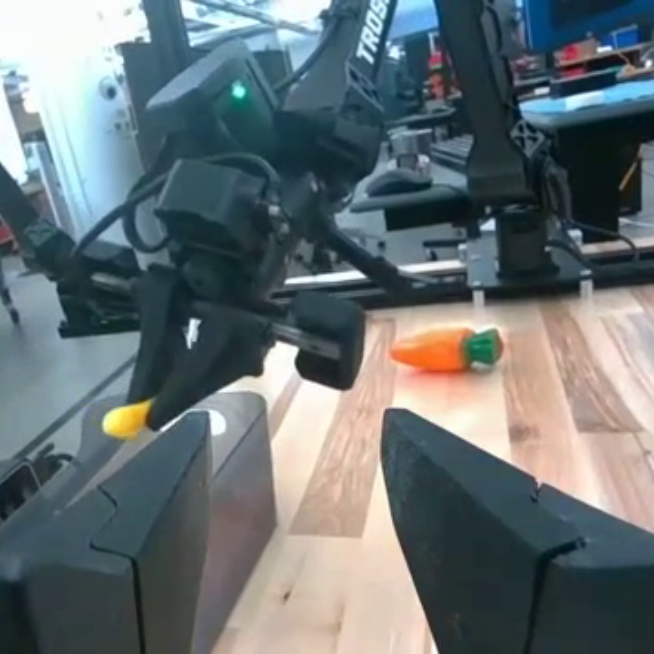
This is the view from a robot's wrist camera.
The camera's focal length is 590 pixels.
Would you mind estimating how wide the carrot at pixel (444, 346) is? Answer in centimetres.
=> 3.9 cm
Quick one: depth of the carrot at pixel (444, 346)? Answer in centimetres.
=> 50.9 cm
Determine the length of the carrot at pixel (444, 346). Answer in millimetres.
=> 93 mm
